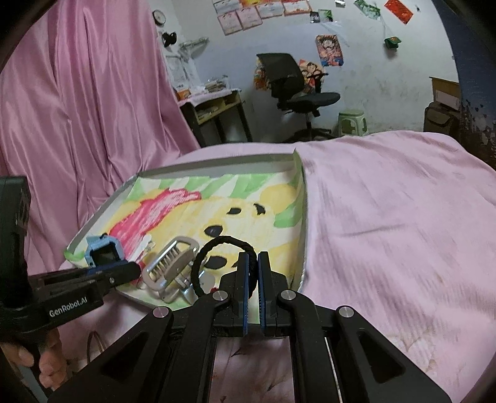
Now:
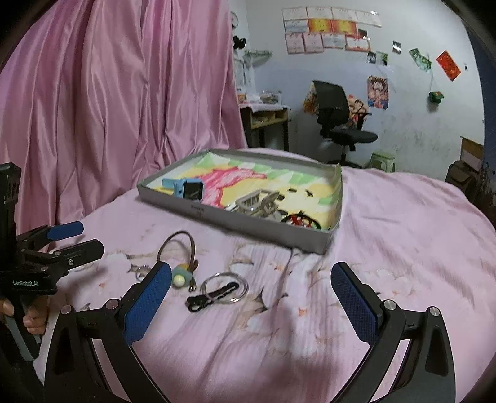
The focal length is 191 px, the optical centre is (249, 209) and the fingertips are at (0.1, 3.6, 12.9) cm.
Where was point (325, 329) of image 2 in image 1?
out of view
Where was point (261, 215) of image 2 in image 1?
[178, 287]
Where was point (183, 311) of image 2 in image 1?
out of view
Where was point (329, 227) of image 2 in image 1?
[293, 279]
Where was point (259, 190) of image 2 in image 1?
[176, 239]
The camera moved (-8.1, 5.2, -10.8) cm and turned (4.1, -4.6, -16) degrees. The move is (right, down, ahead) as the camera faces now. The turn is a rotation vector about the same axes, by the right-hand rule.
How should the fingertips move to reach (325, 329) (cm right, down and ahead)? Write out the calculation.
Same point in image 1: out of view, so can't triangulate
Depth ≈ 12.2 cm
Right of the camera ≈ 6.2 cm
Down from the camera ≈ 9.7 cm
From the fingertips = (right, down, depth) − fingertips = (6.2, 9.7, 12.2) − (0.1, 3.6, 12.9) = (6.1, 6.1, -0.7) cm
Would the fingertips close on that exact spot? no
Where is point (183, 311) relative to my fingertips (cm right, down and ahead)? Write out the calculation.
Same point in image 1: out of view, so can't triangulate
Depth ≈ 14.8 cm
Right of the camera ≈ -6.0 cm
Down from the camera ≈ 9.3 cm
From the fingertips = (right, down, depth) − fingertips = (-6.0, 9.3, 14.8) − (0.1, 3.6, 12.9) = (-6.1, 5.7, 1.9) cm
Would the fingertips close on that exact spot? no
